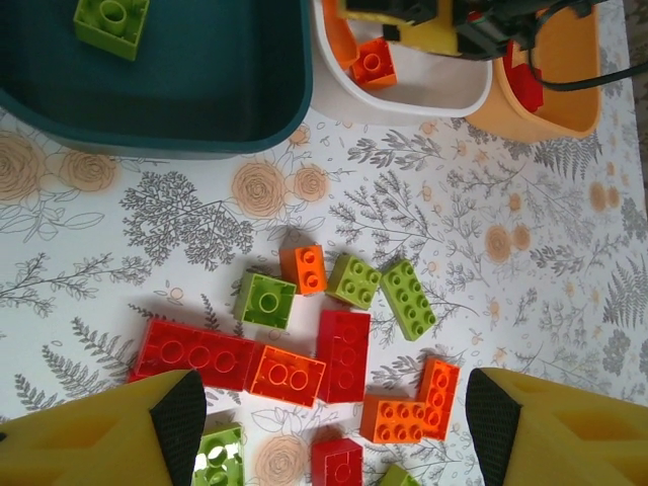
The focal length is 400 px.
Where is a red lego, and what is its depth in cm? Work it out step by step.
Pixel: (342, 338)
Endpoints: (338, 402), (344, 312)
Apparent size = sqrt((344 - 338)**2 + (402 - 312)**2) = 90 px
Real size ~ 6.3 cm
Distance from the camera = focal length * real size / apparent size = 400 * 6.3 / 90 = 28.0 cm
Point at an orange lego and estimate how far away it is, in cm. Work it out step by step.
Pixel: (302, 263)
Endpoints: (300, 248), (306, 294)
Apparent size = sqrt((306 - 300)**2 + (294 - 248)**2) = 46 px
Real size ~ 3.1 cm
Distance from the camera = focal length * real size / apparent size = 400 * 3.1 / 46 = 27.0 cm
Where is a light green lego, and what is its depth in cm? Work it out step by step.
Pixel: (406, 298)
Endpoints: (392, 266), (422, 333)
Apparent size = sqrt((422 - 392)**2 + (333 - 266)**2) = 73 px
Real size ~ 6.3 cm
Distance from the camera = focal length * real size / apparent size = 400 * 6.3 / 73 = 34.5 cm
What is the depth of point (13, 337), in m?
0.208
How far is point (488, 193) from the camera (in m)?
0.405
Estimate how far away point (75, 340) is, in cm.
22.1
